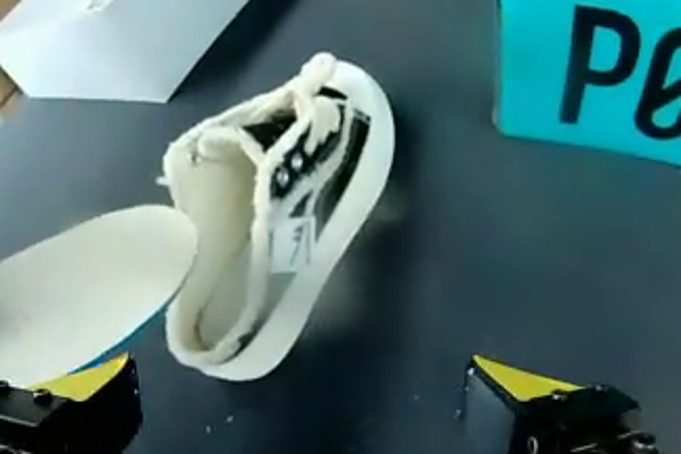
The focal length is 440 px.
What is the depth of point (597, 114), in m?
0.262
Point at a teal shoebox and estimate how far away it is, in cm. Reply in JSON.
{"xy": [646, 68], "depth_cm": 21.0}
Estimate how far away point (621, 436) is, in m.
0.060
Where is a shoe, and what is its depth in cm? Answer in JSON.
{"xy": [276, 179], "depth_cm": 24.9}
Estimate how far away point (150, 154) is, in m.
0.445
